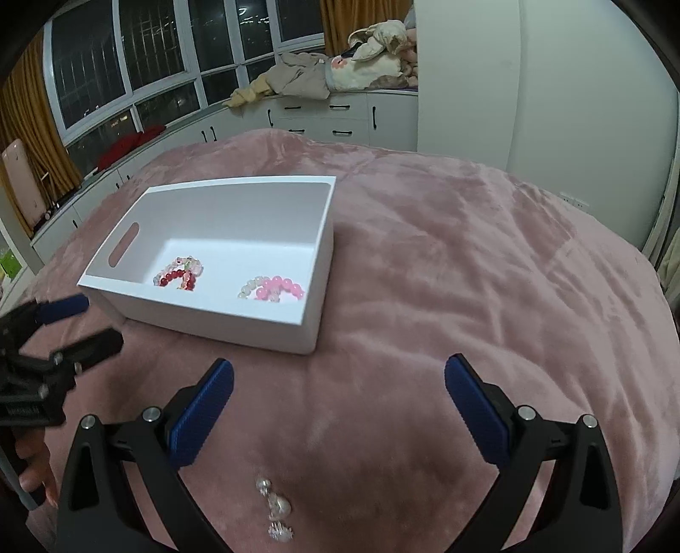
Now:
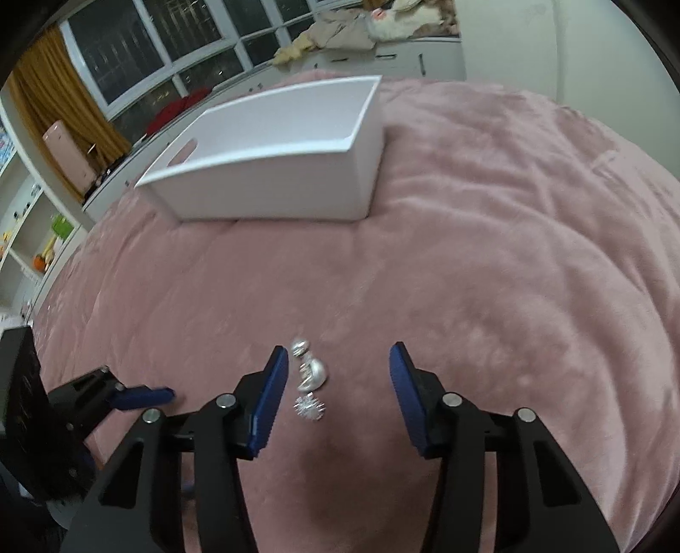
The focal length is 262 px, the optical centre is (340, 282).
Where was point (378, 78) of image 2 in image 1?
[335, 177]
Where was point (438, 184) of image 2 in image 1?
[388, 315]
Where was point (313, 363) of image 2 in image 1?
[278, 499]
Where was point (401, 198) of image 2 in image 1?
[350, 333]
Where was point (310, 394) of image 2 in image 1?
[280, 524]
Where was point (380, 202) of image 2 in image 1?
[328, 335]
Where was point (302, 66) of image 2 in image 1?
[256, 111]
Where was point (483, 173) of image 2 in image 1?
[435, 299]
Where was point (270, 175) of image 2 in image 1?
[216, 319]
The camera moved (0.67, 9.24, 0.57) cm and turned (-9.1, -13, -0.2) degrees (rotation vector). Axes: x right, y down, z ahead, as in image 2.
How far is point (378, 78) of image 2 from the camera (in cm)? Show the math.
Match in image 1: (335, 177)
Lens distortion: too large to triangulate
Estimated depth: about 24.1 cm
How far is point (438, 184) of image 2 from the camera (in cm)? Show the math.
Match in image 1: (388, 315)
Lens distortion: too large to triangulate
Estimated depth: about 23.8 cm
